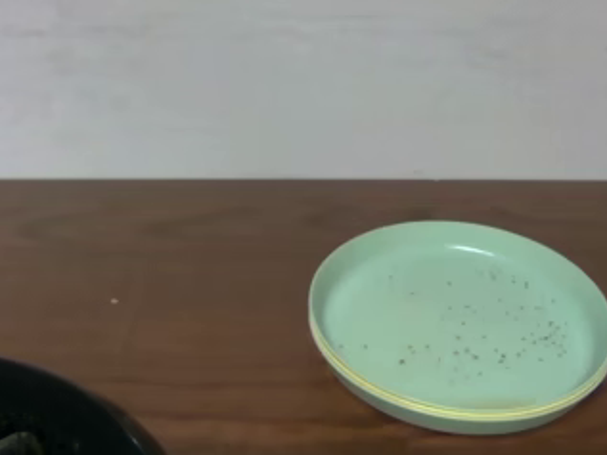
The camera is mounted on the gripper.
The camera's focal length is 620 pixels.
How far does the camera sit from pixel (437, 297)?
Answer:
40.7 cm
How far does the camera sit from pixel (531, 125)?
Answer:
59.5 cm
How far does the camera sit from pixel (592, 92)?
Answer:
57.9 cm
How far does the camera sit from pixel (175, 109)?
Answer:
60.3 cm
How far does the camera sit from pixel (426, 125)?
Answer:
60.0 cm
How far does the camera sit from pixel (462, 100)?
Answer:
58.7 cm
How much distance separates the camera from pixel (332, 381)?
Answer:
36.0 cm
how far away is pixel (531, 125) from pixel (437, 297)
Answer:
27.2 cm
